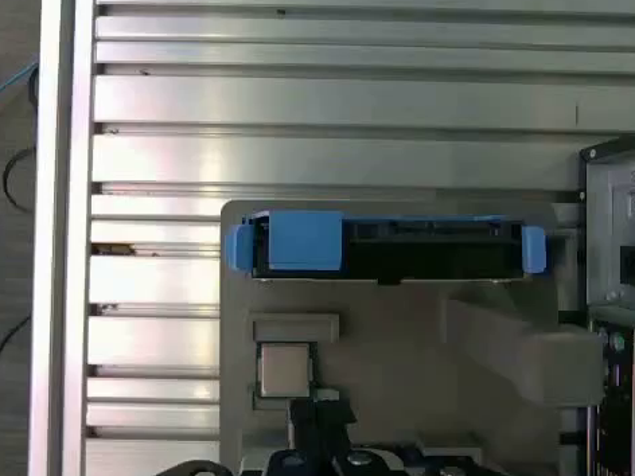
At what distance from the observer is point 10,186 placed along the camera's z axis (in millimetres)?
1148

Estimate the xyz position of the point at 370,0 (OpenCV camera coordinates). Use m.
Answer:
(0.036, -0.160, 0.356)

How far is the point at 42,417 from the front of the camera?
33.9 cm

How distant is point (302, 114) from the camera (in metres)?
0.353

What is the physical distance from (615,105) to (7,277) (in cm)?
120.0

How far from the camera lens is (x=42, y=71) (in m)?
0.340

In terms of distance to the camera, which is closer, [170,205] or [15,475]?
[170,205]

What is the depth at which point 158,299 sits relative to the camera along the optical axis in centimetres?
34.6

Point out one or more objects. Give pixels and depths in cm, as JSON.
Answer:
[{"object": "small silver processor chip", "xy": [281, 370], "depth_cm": 33.3}, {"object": "disk", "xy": [393, 249], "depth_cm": 19.9}, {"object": "slatted metal table", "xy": [339, 51], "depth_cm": 35.5}]

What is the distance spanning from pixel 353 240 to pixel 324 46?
20.4 centimetres

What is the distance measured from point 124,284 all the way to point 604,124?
33.7cm

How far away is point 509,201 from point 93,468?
0.325 metres

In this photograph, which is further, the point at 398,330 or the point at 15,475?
the point at 15,475

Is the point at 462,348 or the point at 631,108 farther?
the point at 631,108

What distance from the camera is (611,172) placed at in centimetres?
35.1

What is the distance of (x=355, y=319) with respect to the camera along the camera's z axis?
34.4cm

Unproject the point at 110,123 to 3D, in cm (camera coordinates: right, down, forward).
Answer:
(-13.8, -7.7, 34.6)

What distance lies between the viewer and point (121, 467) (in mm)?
344
